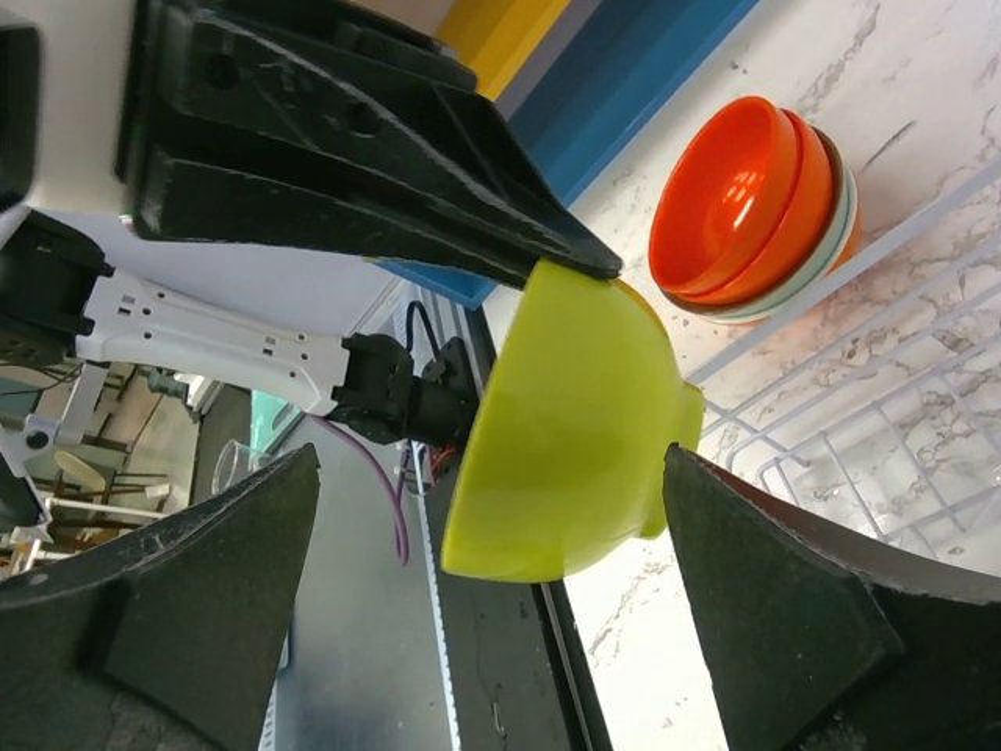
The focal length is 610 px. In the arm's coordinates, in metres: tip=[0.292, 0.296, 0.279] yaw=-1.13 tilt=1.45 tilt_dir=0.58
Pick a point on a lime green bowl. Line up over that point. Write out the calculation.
Lime green bowl: pixel (585, 407)
Where the gripper would land: (506, 468)
Gap right in the image ≈ 0.016 m
Gap up in the image ≈ 0.015 m
Image right, in the arm's axes = (cos(yaw), sin(yaw)) = (cos(-1.13), sin(-1.13)) = (0.427, -0.904)
Image up, in the arm's axes = (-sin(yaw), cos(yaw)) = (0.904, 0.427)
Move = gap right × image right + gap up × image up = 0.016 × (0.427, -0.904) + 0.015 × (0.904, 0.427) = (0.020, -0.008) m
Target = tip + move = (0.292, 0.296) + (0.020, -0.008) = (0.312, 0.288) m
Length of the move = √(0.020² + (-0.008)²) = 0.022 m
Lined up already (within 0.02 m)? 0.022 ≥ 0.02, so no
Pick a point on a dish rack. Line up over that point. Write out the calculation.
Dish rack: pixel (873, 434)
Where the gripper would land: (506, 468)
Gap right in the image ≈ 0.021 m
Gap up in the image ≈ 0.081 m
Image right, in the arm's axes = (cos(yaw), sin(yaw)) = (cos(-1.13), sin(-1.13)) = (0.427, -0.904)
Image up, in the arm's axes = (-sin(yaw), cos(yaw)) = (0.904, 0.427)
Move = gap right × image right + gap up × image up = 0.021 × (0.427, -0.904) + 0.081 × (0.904, 0.427) = (0.082, 0.016) m
Target = tip + move = (0.292, 0.296) + (0.082, 0.016) = (0.374, 0.312) m
Length of the move = √(0.082² + 0.016²) = 0.084 m
Lined up already (within 0.02 m)? 0.084 ≥ 0.02, so no
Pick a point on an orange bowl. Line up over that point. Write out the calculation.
Orange bowl: pixel (728, 191)
Where the gripper would land: (506, 468)
Gap right in the image ≈ 0.005 m
Gap up in the image ≈ 0.226 m
Image right, in the arm's axes = (cos(yaw), sin(yaw)) = (cos(-1.13), sin(-1.13)) = (0.427, -0.904)
Image up, in the arm's axes = (-sin(yaw), cos(yaw)) = (0.904, 0.427)
Move = gap right × image right + gap up × image up = 0.005 × (0.427, -0.904) + 0.226 × (0.904, 0.427) = (0.206, 0.092) m
Target = tip + move = (0.292, 0.296) + (0.206, 0.092) = (0.498, 0.388) m
Length of the move = √(0.206² + 0.092²) = 0.226 m
Lined up already (within 0.02 m)? 0.226 ≥ 0.02, so no
